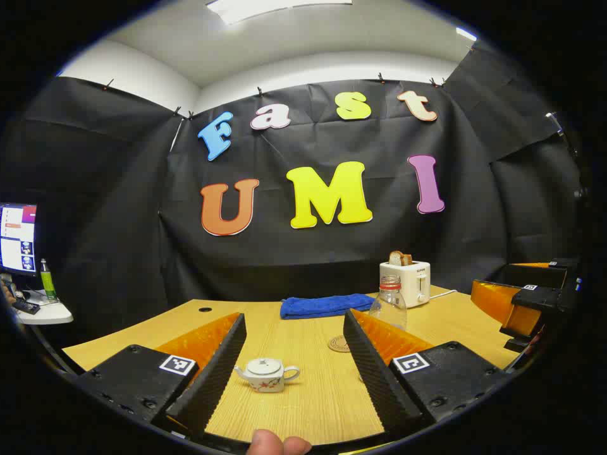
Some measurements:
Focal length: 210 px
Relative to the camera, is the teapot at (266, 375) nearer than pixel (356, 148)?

Yes

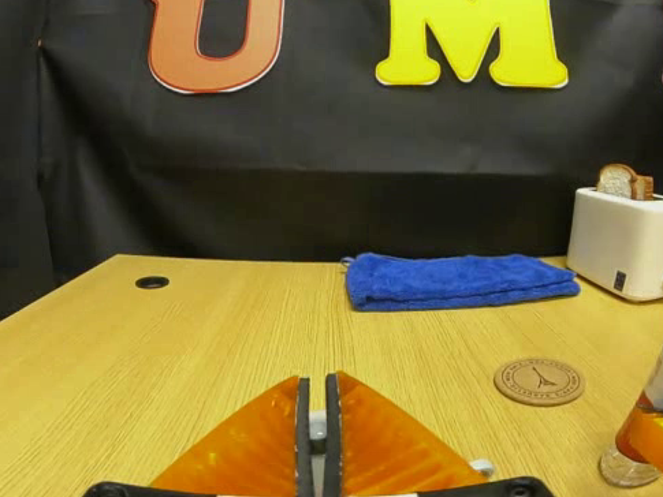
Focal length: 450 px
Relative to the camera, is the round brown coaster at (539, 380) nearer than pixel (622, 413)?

No

